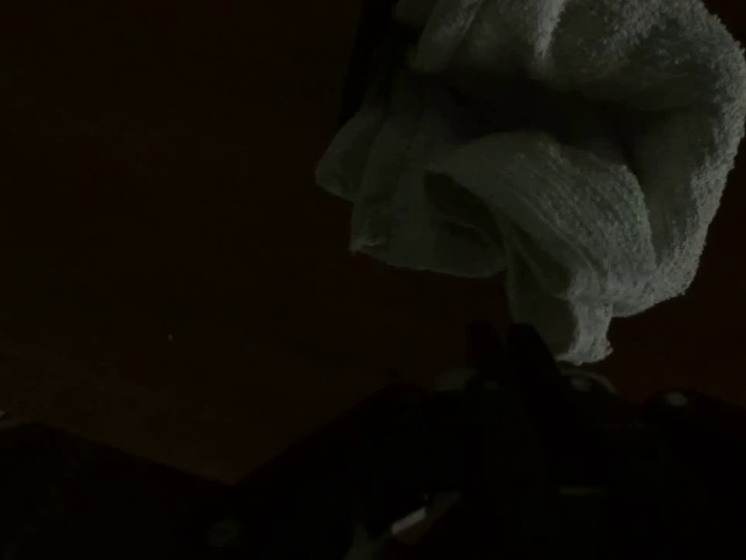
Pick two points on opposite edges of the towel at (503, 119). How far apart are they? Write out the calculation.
True size ~ 13.8 cm
Edge pixels: (390, 64), (711, 220)
Size in pixels = sqrt((711 - 390)**2 + (220 - 64)**2) = 357 px
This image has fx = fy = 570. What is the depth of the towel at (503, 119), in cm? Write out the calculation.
Depth = focal length * true size / size in pixels = 570 * 13.8 / 357 = 22.0 cm
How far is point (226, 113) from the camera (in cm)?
36.2
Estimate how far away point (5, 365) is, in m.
0.450
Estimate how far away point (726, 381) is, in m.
0.393
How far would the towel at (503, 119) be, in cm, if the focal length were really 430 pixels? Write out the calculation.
Depth = focal length * true size / size in pixels = 430 * 13.8 / 357 = 16.6 cm
